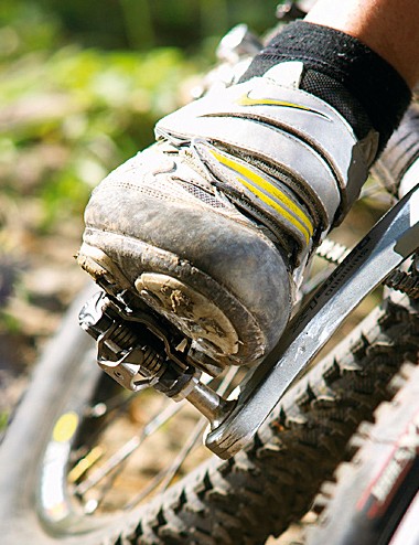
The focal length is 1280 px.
The muddy shoe at (226, 212) has a width of 4.0 inches.
Measured across, the yellow stripe on shoe at (269, 195) comes to 0.4 inches.
